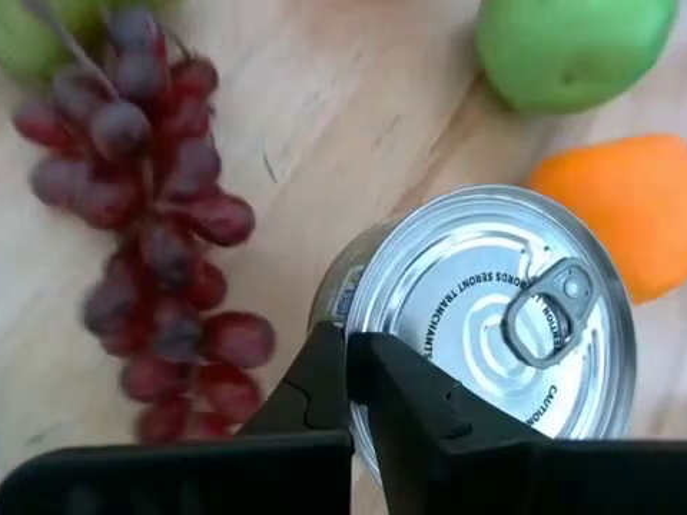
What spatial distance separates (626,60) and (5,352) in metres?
0.262

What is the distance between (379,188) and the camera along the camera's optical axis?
217mm

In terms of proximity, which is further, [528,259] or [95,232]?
[95,232]

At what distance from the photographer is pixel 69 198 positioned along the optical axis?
14.0cm

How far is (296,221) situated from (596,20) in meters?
0.144

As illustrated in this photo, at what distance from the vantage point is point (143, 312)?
0.473ft

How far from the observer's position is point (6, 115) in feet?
0.529

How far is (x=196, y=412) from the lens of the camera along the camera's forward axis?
0.153 meters

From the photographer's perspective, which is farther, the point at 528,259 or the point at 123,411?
the point at 123,411

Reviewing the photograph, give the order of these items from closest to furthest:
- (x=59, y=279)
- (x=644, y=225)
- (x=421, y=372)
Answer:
(x=421, y=372)
(x=59, y=279)
(x=644, y=225)

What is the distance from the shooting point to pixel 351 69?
220mm

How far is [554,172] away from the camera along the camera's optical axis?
0.199 m

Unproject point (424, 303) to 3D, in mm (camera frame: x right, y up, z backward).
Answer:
(19, -11, -109)

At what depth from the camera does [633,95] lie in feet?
0.972

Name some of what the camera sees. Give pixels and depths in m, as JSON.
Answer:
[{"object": "pull-tab lid", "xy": [528, 322], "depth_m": 0.116}]

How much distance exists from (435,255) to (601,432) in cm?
6.4

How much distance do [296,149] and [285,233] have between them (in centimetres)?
3.9

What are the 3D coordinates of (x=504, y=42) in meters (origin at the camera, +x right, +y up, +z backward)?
(0.069, 0.092, -0.202)
